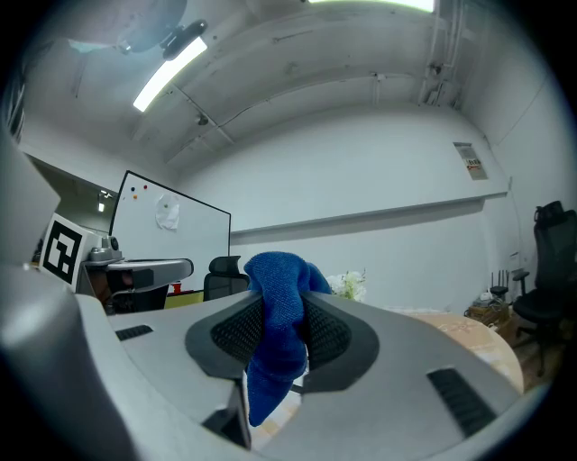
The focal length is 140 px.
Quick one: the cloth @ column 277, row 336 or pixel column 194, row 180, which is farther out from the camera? pixel column 194, row 180
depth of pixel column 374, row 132 51.9 inches
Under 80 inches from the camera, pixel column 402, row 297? yes
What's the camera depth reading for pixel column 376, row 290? 42.6 inches
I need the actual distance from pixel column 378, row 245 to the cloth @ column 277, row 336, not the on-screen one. 56.5 inches
